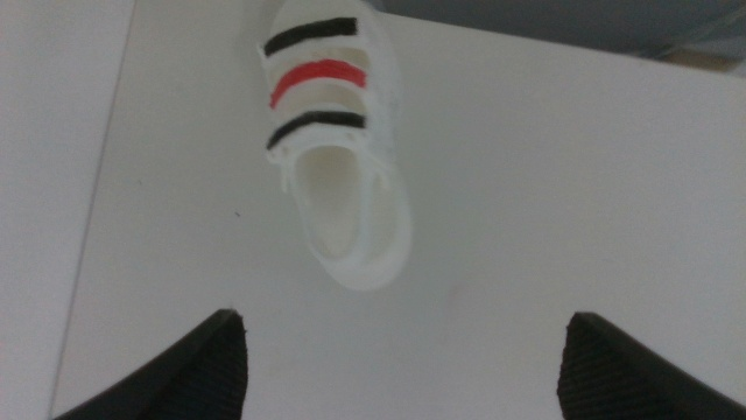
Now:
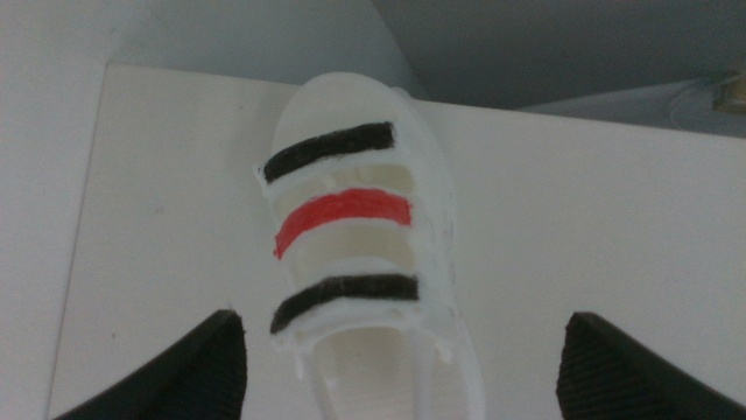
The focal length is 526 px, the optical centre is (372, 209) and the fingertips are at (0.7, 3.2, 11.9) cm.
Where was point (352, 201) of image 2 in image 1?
[326, 67]
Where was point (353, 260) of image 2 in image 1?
[324, 104]
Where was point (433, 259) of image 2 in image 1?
[379, 115]
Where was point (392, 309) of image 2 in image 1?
[348, 133]
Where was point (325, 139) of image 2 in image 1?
[309, 26]
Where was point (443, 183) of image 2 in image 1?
[392, 71]
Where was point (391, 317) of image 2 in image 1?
[346, 138]
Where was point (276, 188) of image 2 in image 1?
[272, 61]
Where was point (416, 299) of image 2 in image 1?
[363, 127]
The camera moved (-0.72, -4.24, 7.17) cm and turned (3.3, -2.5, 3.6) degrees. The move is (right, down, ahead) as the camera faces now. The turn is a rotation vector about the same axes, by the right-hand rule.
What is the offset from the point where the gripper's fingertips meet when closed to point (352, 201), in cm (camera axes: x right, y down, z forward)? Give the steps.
Match in image 1: (326, 67)
Lens distortion: small
Corrected for the turn = (326, 67) rotated by (-3.3, 2.5, -3.6) degrees = (342, 102)
Disparity in y = 102 - 201 = -99 px
Pixels from centre = 102 - 209 = -107 px
Depth = (focal length * move down - pixels from centre * move ahead) / disparity = (526 * (-4.24) - (-107) * 7.17) / (-99) = (-2230.24 - (-767.19)) / (-99) = -1463.05 / (-99) = 14.8 cm
Right of the camera = (x - centre x) * depth / focal length = (352 - 372) * 14.8 / 526 = -0.6 cm
Down from the camera = (y - centre y) * depth / focal length = (201 - 209) * 14.8 / 526 = -0.2 cm
Offset = (right, down, depth) - fingertips = (-0.6, -0.2, 14.8) - (0.7, 3.2, 11.9) = (-1.3, -3.4, 2.9) cm
Between the fingers? no
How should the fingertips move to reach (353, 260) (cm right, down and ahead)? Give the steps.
Match in image 1: (324, 104)
Lens distortion: small
Corrected for the turn = (324, 104) rotated by (-3.3, 2.5, -3.6) degrees = (342, 138)
Disparity in y = 138 - 260 = -122 px
Pixels from centre = 138 - 209 = -71 px
Depth = (focal length * move down - pixels from centre * move ahead) / disparity = (526 * (-4.24) - (-71) * 7.17) / (-122) = (-2230.24 - (-509.07)) / (-122) = -1721.17 / (-122) = 14.1 cm
Right of the camera = (x - centre x) * depth / focal length = (353 - 372) * 14.1 / 526 = -0.5 cm
Down from the camera = (y - centre y) * depth / focal length = (260 - 209) * 14.1 / 526 = 1.4 cm
Offset = (right, down, depth) - fingertips = (-0.5, 1.4, 14.1) - (0.7, 3.2, 11.9) = (-1.2, -1.8, 2.2) cm
Between the fingers? no
